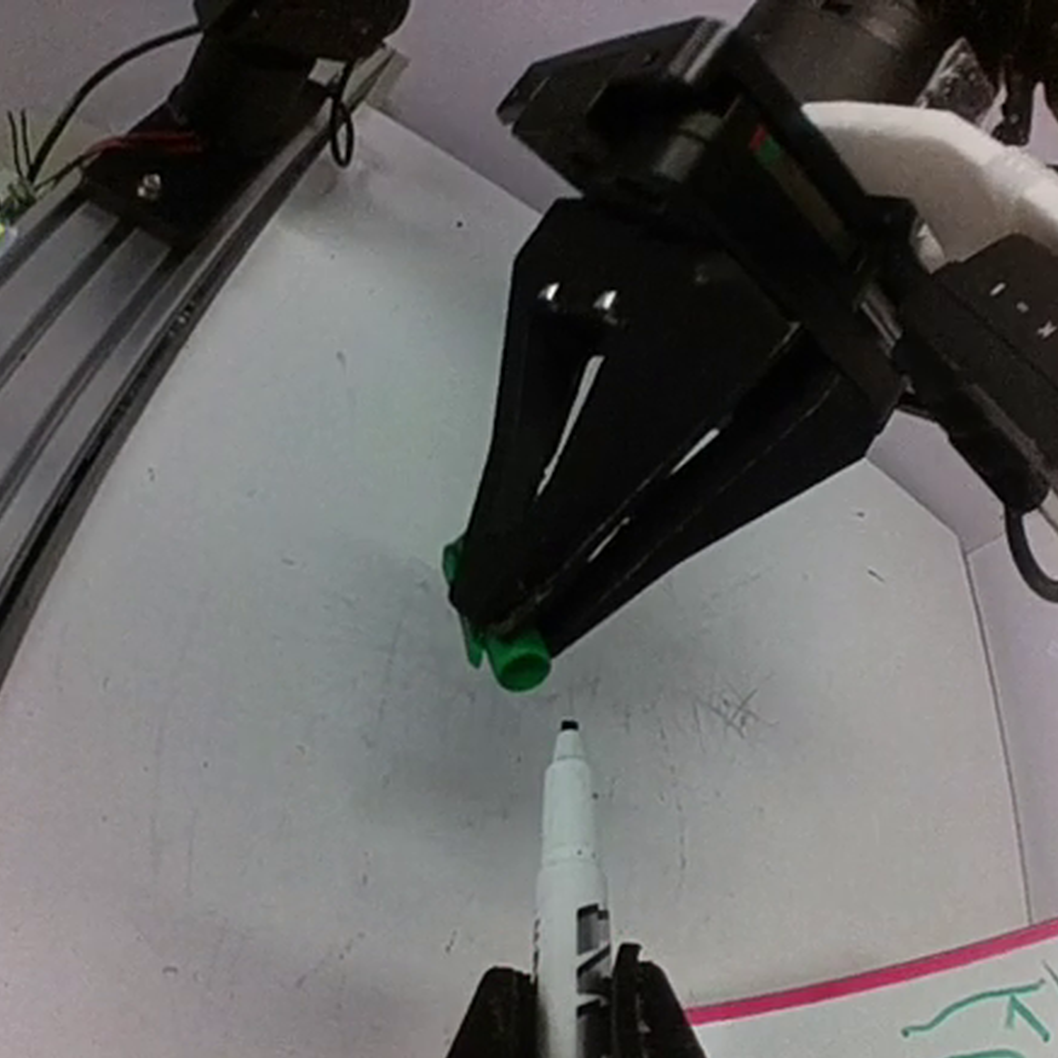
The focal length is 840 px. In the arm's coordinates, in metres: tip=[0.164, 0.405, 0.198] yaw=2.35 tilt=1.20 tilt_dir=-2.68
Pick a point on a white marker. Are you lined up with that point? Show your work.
White marker: at (570, 848)
Going straight down, the gripper lands at: (193, 1040)
Error right in the image ≈ -0.002 m
Error up in the image ≈ 0.021 m
Image right, in the arm's axes = (cos(yaw), sin(yaw)) = (cos(2.35), sin(2.35)) = (-0.703, 0.711)
Image up, in the arm's axes = (-sin(yaw), cos(yaw)) = (-0.711, -0.703)
Move = error right × image right + error up × image up = -0.002 × (-0.703, 0.711) + 0.021 × (-0.711, -0.703) = (-0.014, -0.016) m
Goal = tip + move = (0.164, 0.405) + (-0.014, -0.016) = (0.150, 0.389) m
Length of the move = √((-0.014)² + (-0.016)²) = 0.021 m
Lined up (within 0.02 m)? 0.021 ≥ 0.02, so no
